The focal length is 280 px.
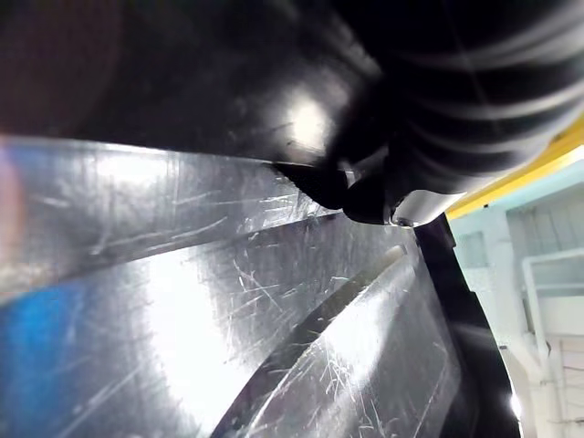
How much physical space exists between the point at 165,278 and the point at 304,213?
0.200 feet

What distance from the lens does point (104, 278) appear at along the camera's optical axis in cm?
6.4

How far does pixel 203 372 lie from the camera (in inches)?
2.95

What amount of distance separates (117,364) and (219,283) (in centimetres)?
3.1

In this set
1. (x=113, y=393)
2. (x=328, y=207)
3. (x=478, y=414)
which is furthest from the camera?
(x=478, y=414)

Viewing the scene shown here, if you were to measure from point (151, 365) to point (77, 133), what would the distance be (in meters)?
0.057

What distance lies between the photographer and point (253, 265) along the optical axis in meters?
0.095

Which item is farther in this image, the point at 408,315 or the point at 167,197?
the point at 408,315

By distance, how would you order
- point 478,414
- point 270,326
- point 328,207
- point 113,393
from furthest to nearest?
point 478,414, point 328,207, point 270,326, point 113,393

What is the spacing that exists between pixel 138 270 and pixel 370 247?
0.379ft

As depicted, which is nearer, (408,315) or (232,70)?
(232,70)

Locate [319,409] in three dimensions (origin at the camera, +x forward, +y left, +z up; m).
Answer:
(0.099, -0.007, -0.065)

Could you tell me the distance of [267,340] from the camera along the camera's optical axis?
92 mm

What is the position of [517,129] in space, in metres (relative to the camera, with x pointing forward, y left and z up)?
(0.050, -0.039, 0.018)

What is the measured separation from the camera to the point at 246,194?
0.311 feet

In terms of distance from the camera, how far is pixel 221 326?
0.082 meters

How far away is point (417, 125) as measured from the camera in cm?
6.1

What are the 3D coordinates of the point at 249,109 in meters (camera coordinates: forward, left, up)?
(0.077, 0.014, 0.033)

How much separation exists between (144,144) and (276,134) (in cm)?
3.9

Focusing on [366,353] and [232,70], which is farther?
[366,353]

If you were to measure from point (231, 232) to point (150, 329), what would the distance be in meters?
0.036

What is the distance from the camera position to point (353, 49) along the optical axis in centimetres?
6.1

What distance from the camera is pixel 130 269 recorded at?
0.222 feet
